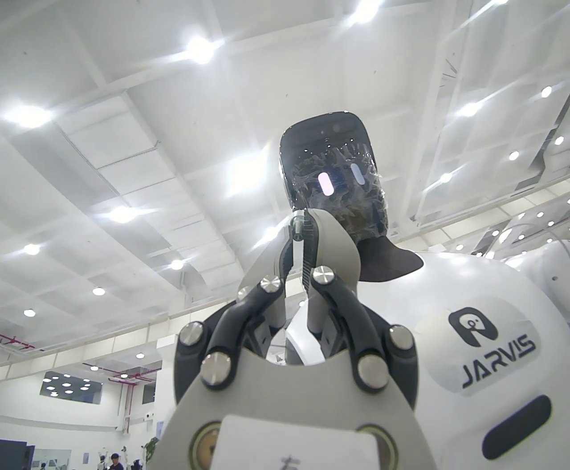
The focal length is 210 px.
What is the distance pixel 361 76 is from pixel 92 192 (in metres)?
5.94

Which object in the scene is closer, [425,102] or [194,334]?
[194,334]

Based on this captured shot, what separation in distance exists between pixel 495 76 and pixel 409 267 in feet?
18.27

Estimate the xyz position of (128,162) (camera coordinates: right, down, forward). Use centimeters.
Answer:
(-333.1, -125.1, 408.5)

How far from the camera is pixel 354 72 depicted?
12.191 ft

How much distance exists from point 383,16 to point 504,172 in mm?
4816

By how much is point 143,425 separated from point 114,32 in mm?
9002

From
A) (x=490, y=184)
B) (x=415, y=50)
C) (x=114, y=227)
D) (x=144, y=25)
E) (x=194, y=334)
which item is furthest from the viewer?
(x=490, y=184)

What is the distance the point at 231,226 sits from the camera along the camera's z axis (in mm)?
5077

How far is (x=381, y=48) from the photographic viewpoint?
3531 mm

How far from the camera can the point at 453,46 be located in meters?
3.48

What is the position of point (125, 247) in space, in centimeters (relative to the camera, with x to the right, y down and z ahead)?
(-380.5, 52.1, 460.2)

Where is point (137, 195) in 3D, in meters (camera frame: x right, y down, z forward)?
(-3.328, -0.623, 4.371)

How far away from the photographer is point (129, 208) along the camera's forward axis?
4500 mm

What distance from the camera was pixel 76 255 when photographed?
4.56m

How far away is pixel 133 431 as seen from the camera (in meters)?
5.20

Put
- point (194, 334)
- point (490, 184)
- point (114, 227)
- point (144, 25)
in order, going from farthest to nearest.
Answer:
point (490, 184)
point (114, 227)
point (144, 25)
point (194, 334)

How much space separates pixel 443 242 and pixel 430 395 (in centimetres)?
671.1

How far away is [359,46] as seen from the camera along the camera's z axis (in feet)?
11.50

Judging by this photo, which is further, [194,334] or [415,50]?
[415,50]

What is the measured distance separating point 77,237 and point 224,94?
14.609 ft

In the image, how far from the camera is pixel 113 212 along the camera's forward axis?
4477mm
